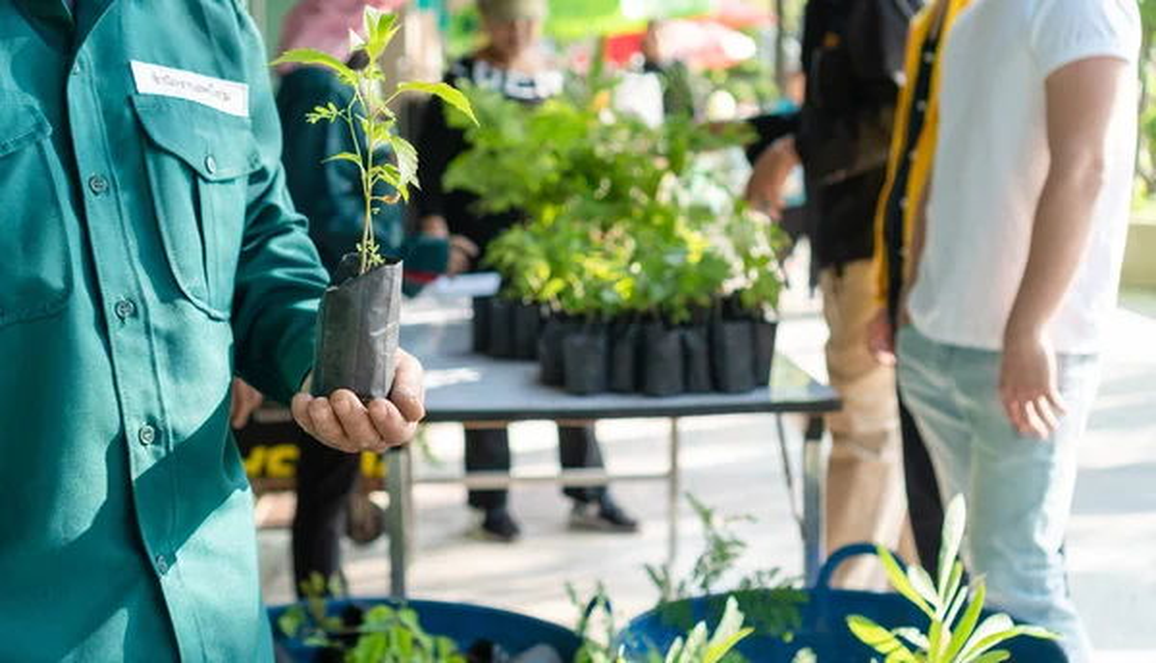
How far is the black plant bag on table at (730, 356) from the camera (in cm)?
252.7
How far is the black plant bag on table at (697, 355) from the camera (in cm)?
253.1
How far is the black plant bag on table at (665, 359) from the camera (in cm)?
250.8
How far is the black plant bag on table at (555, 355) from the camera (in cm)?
260.7
